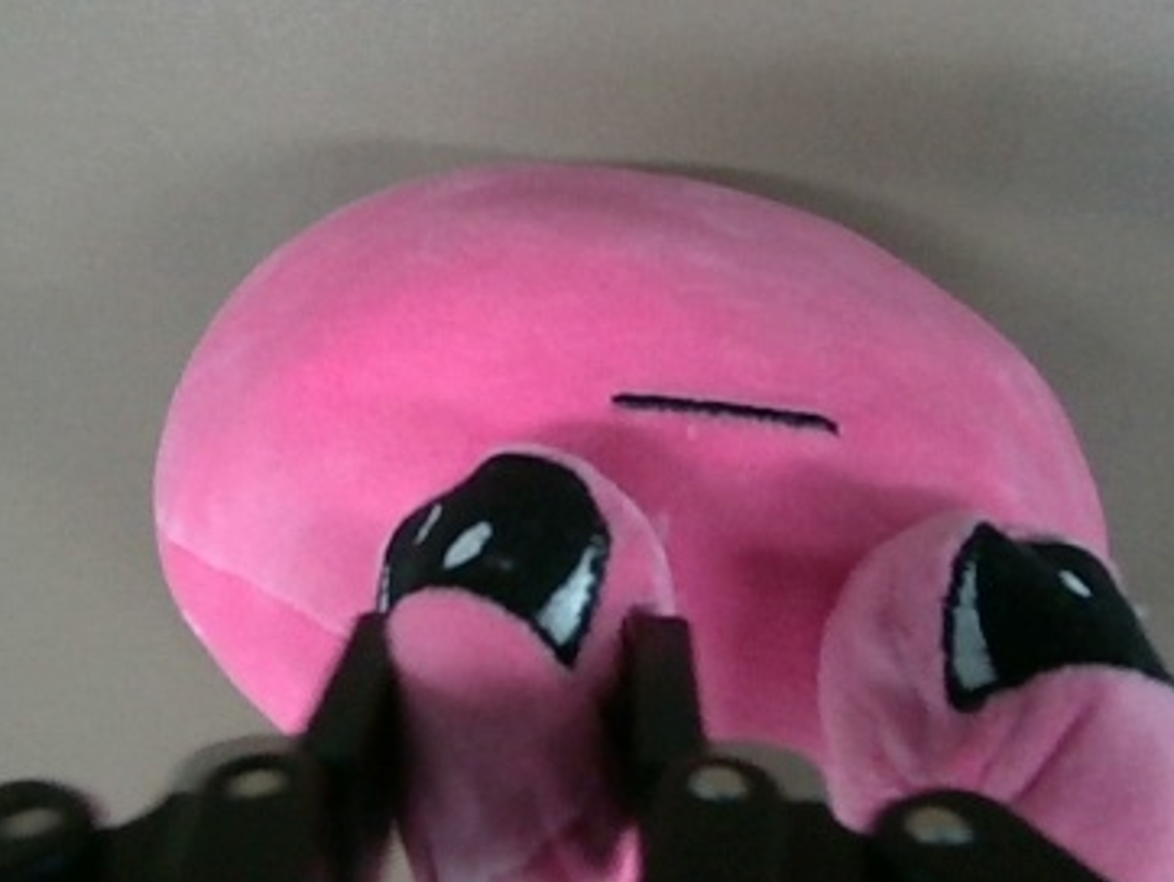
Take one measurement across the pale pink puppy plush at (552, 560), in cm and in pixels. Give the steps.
Physical span ≈ 15.9 cm
Edge pixels: (174, 585), (1103, 526)
Apparent span = √((1103 - 174)² + (585 - 526)²) = 931 px
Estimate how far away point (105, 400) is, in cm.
32.2
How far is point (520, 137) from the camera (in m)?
0.306
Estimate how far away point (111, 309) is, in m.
0.317
